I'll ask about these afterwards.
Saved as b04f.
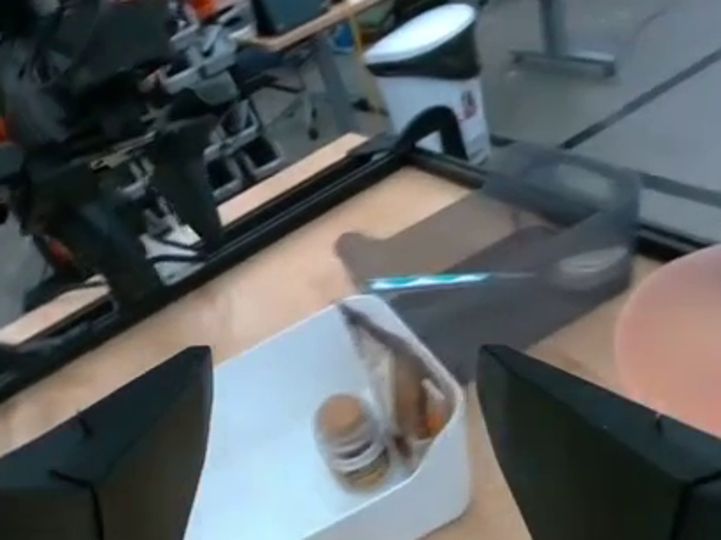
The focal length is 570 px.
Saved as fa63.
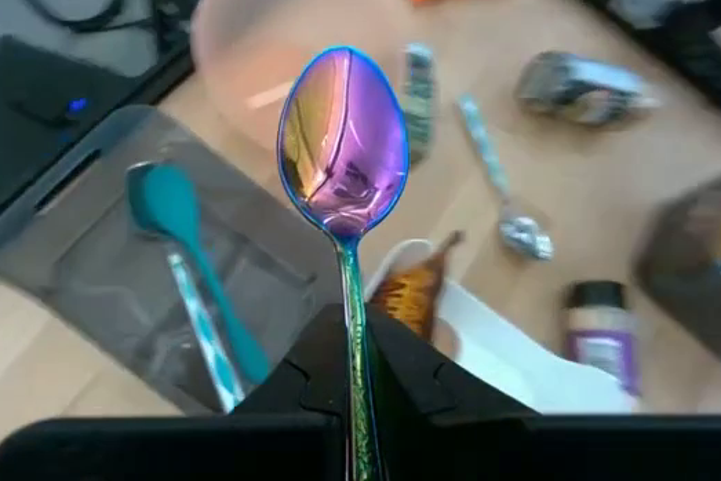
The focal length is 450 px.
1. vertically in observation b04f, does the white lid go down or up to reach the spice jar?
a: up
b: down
b
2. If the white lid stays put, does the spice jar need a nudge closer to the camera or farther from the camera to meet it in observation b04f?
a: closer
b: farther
b
